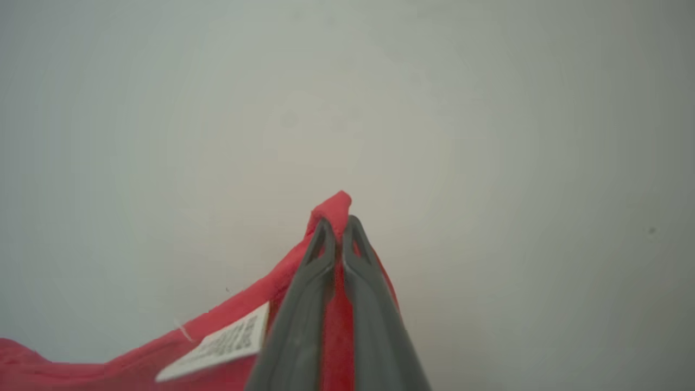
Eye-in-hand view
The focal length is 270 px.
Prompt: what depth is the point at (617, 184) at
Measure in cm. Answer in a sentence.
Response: The z-distance from the camera to the point at (617, 184) is 29.1 cm.

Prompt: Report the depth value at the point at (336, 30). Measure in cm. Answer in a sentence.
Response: The camera sees the point at (336, 30) at a depth of 34.2 cm.

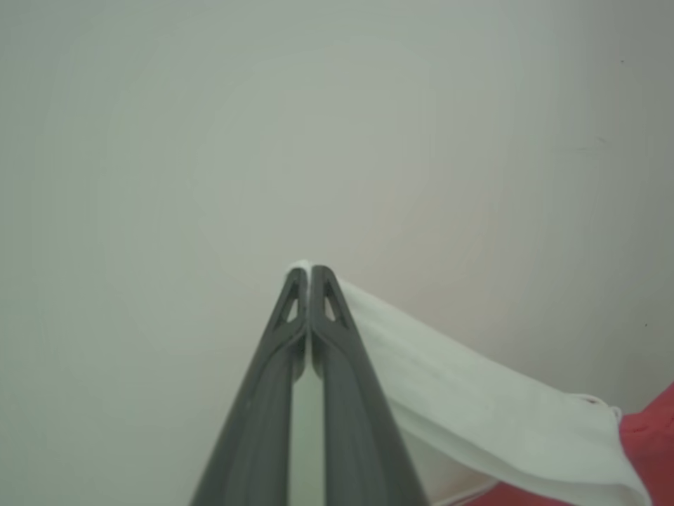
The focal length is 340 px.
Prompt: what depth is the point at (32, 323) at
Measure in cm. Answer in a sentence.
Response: The z-distance from the camera to the point at (32, 323) is 30.4 cm.

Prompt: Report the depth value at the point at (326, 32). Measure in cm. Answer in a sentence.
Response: The camera sees the point at (326, 32) at a depth of 38.4 cm.

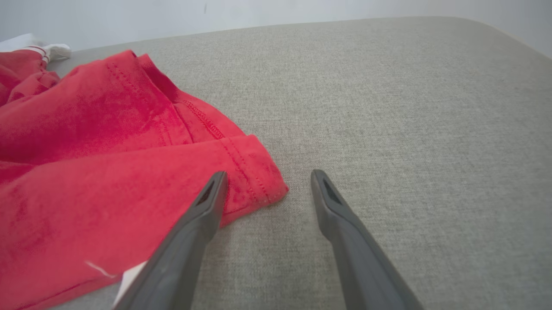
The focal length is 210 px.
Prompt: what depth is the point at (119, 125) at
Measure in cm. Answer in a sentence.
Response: The z-distance from the camera to the point at (119, 125) is 14.4 cm.

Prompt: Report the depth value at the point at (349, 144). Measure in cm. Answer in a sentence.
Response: The camera sees the point at (349, 144) at a depth of 13.7 cm.

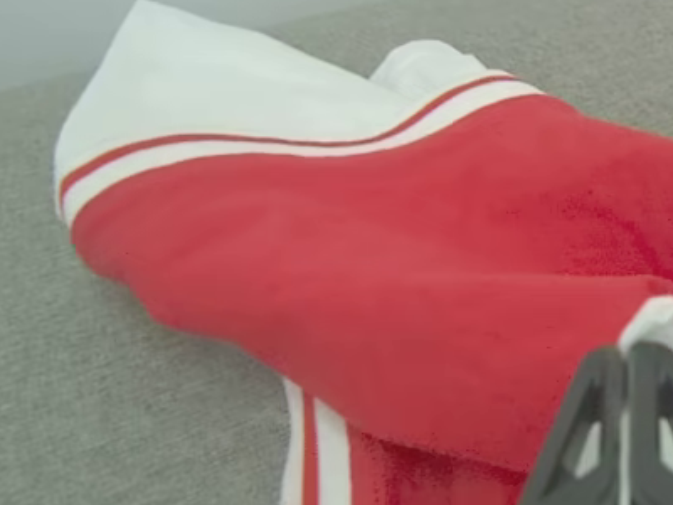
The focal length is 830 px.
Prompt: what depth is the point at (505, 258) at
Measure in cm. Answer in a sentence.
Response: The z-distance from the camera to the point at (505, 258) is 19.9 cm.

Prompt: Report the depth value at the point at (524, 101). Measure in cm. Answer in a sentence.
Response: The camera sees the point at (524, 101) at a depth of 22.6 cm.

